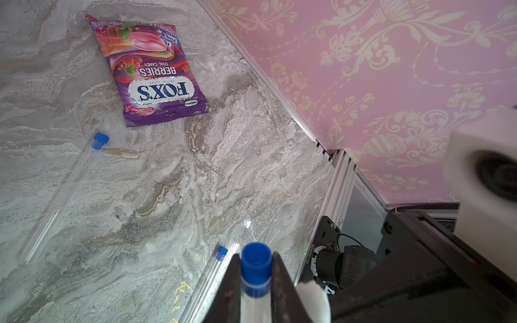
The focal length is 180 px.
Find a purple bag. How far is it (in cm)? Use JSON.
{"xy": [160, 93], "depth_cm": 28.8}
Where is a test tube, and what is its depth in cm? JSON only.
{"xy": [60, 199], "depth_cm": 22.8}
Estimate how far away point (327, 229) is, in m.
0.454
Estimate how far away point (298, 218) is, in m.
0.425
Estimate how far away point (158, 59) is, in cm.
28.8
